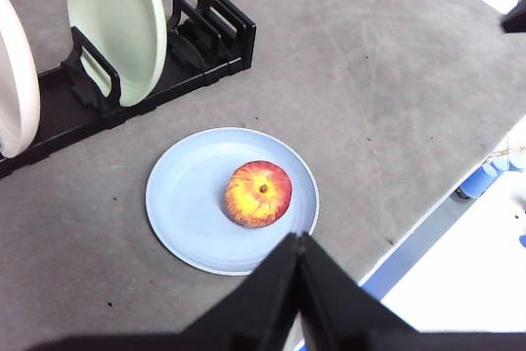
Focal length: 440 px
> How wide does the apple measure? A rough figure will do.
7 cm.
